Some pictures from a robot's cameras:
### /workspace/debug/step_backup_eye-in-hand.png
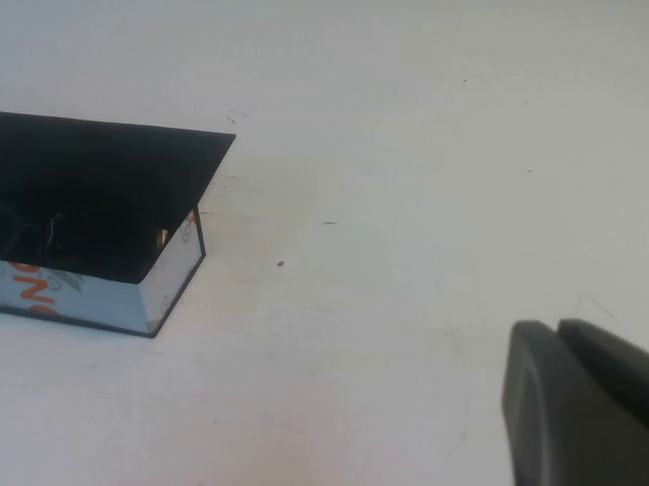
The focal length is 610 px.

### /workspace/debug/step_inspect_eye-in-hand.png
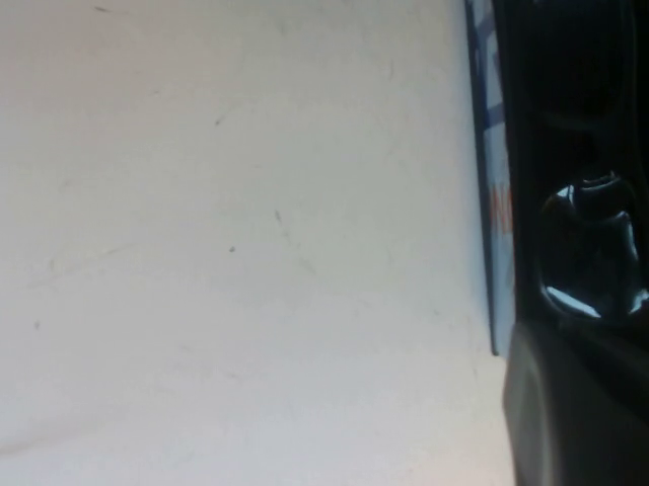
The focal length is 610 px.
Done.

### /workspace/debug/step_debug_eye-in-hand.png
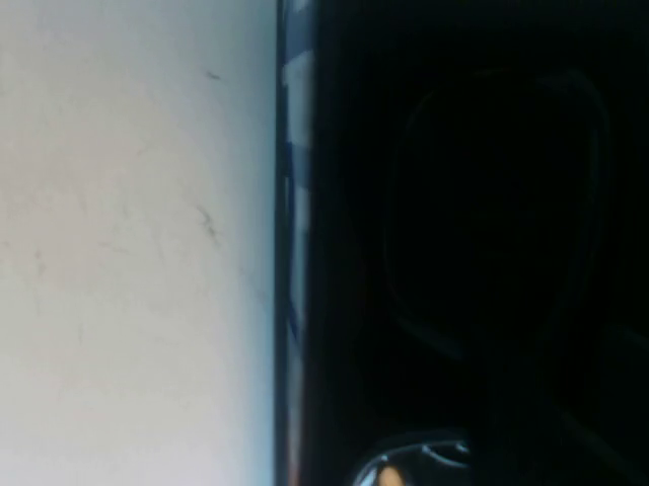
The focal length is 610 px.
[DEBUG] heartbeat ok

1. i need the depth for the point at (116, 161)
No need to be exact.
Maybe 5 inches.
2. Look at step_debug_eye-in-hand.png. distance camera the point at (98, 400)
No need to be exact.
Close to 6 inches.
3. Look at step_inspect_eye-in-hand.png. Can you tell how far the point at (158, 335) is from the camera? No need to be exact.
Around 10 inches.
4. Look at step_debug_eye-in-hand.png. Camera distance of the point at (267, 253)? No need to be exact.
It's roughly 6 inches from the lens.
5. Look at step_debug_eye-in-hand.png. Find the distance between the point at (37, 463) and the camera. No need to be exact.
6 inches from the camera.
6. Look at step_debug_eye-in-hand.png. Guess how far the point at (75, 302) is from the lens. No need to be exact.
Its depth is about 6 inches.
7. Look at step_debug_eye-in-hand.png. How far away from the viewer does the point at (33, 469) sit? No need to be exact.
6 inches, roughly.
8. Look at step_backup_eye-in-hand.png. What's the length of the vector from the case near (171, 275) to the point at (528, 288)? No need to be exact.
Best guess: 7 inches.
